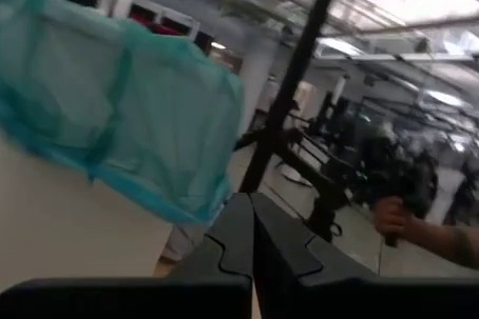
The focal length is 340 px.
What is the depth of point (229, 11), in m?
5.312
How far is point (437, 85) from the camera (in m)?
4.948
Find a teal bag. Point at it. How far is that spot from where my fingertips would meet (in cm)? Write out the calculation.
Where the fingertips would meet: pixel (253, 209), depth ~ 11.0 cm
Teal bag: pixel (106, 94), depth ~ 22.7 cm
Forward = object depth - fingertip depth = 22.7 - 11.0 = 11.7 cm
Right of the fingertips ~ -8.7 cm
Down from the fingertips ~ -5.6 cm
Straight-line distance = sqrt(forward**2 + right**2 + down**2) = sqrt(11.7**2 + (-8.7)**2 + (-5.6)**2) = 15.6 cm
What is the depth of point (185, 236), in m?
0.546
